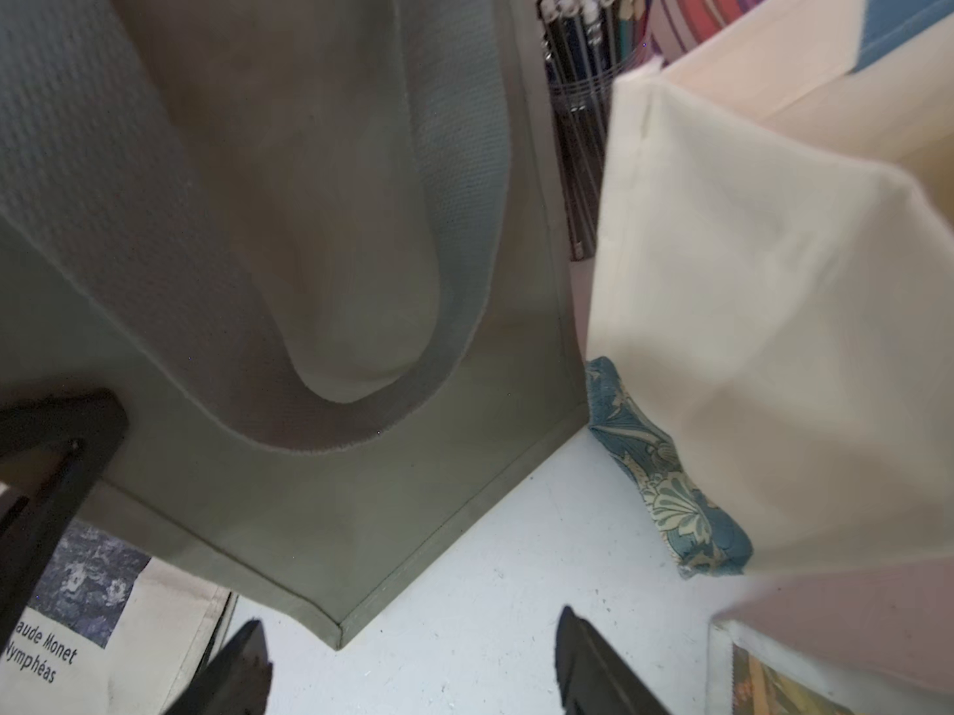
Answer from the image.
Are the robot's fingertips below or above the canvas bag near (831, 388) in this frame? below
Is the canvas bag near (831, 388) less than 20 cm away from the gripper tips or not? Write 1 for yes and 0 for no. 1
